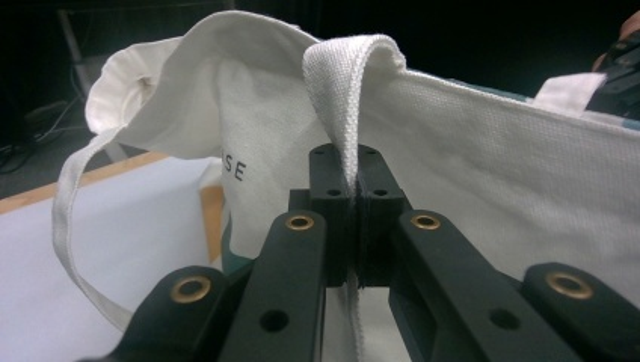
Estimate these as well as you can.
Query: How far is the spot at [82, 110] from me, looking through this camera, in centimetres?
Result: 175.3 cm
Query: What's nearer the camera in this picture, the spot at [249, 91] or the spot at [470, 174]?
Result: The spot at [470, 174]
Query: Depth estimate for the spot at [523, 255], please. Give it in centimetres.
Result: 13.4 cm
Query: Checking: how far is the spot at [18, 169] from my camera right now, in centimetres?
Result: 140.2 cm
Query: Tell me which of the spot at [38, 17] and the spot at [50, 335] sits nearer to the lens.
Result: The spot at [50, 335]
